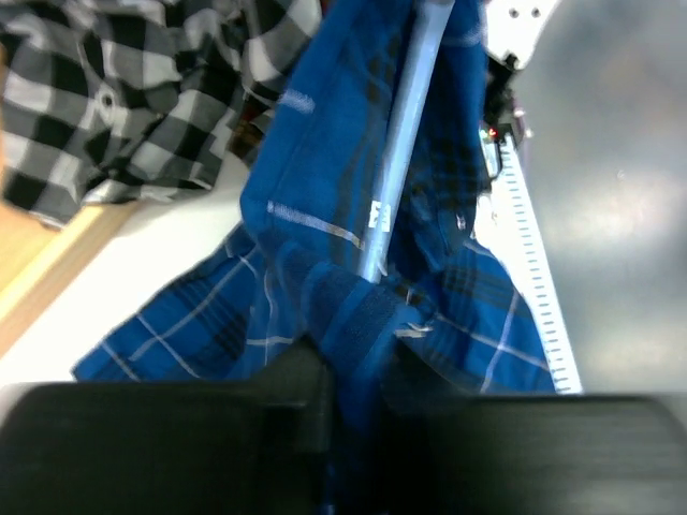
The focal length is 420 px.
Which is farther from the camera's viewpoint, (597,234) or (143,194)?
(597,234)

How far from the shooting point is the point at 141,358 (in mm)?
431

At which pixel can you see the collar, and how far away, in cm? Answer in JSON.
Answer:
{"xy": [349, 370], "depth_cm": 9.1}

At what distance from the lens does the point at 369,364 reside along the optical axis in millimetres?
90

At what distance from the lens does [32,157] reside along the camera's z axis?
0.47 meters

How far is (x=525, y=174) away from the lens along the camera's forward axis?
0.55 m

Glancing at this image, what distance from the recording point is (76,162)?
18.86 inches

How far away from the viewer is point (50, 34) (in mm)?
453

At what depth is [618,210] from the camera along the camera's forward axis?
552mm

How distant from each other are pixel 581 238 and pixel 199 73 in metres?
0.51

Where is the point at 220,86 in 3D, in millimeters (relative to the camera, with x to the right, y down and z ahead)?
(-148, -198, 480)

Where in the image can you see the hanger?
(403, 140)

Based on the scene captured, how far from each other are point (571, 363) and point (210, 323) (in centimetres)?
41.3

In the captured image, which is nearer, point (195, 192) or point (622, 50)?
point (195, 192)

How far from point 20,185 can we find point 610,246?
71.2 centimetres

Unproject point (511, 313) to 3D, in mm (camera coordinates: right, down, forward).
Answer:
(173, 59, 446)

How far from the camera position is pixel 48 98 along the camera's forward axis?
485mm

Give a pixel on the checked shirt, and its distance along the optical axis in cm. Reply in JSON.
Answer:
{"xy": [129, 97], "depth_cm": 48.4}

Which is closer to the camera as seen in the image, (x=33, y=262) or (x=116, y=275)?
(x=33, y=262)

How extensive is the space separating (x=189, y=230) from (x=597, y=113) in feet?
1.90
